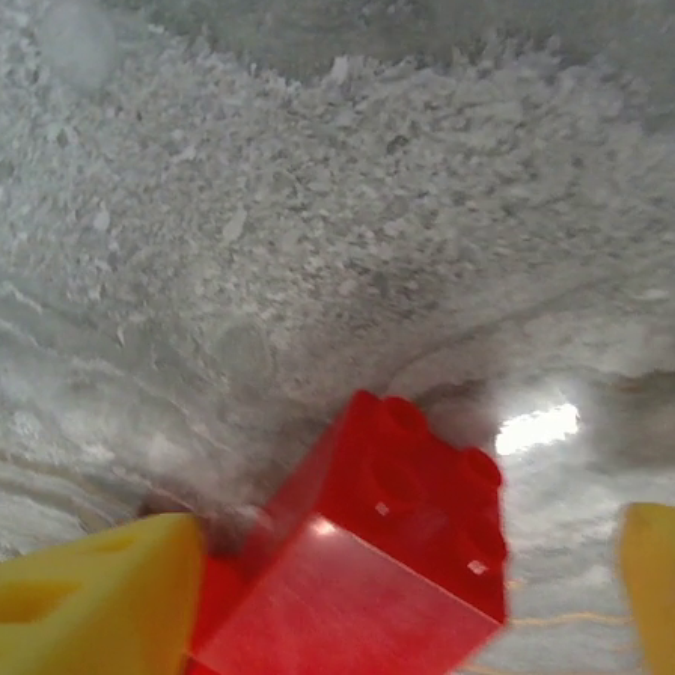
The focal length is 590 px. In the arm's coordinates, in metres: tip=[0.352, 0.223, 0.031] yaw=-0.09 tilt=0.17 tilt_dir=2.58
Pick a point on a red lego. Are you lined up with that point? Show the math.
Red lego: at (372, 576)
Where the gripper would land: (409, 536)
Gap right in the picture ≈ -0.002 m
Gap up in the picture ≈ 0.005 m, after correcting for the viewing angle (in raw pixels, the point is below the landing spot)
Picture right, in the arm's axes = (cos(yaw), sin(yaw)) = (cos(-0.09), sin(-0.09)) = (0.996, -0.090)
Picture up, in the arm's axes = (-sin(yaw), cos(yaw)) = (0.090, 0.996)
Move = gap right · picture right + gap up · picture up = -0.002 · (0.996, -0.090) + 0.005 · (0.090, 0.996) = (-0.002, 0.005) m
Goal = tip + move = (0.352, 0.223) + (-0.002, 0.005) = (0.350, 0.228) m
Distance to move = √((-0.002)² + 0.005²) = 0.005 m
Lined up (within 0.02 m)? 0.005 < 0.02, so yes
